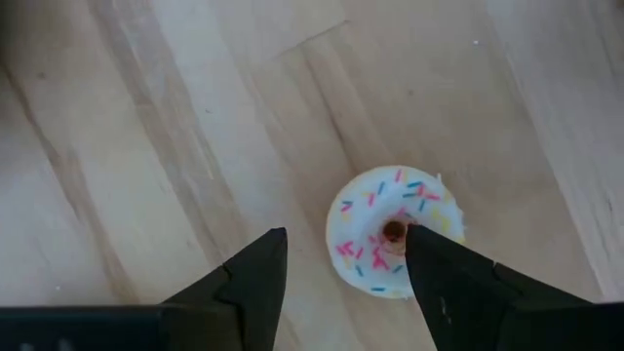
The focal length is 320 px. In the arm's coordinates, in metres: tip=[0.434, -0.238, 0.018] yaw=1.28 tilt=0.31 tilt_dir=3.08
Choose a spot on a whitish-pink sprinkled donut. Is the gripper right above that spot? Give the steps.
Whitish-pink sprinkled donut: at (395, 231)
Where the gripper would land: (343, 229)
Gap right in the image ≈ 0.019 m
Gap up in the image ≈ -0.002 m
Image right, in the arm's axes = (cos(yaw), sin(yaw)) = (cos(1.28), sin(1.28)) = (0.287, 0.958)
Image up, in the arm's axes = (-sin(yaw), cos(yaw)) = (-0.958, 0.287)
Move = gap right * image right + gap up * image up = 0.019 * (0.287, 0.958) + (-0.002) * (-0.958, 0.287) = (0.007, 0.018) m
New position = tip + move = (0.434, -0.238) + (0.007, 0.018) = (0.441, -0.220) m
Length of the move = sqrt(0.007^2 + 0.018^2) = 0.019 m
Lined up (within 0.02 m)? 0.019 < 0.02, so yes
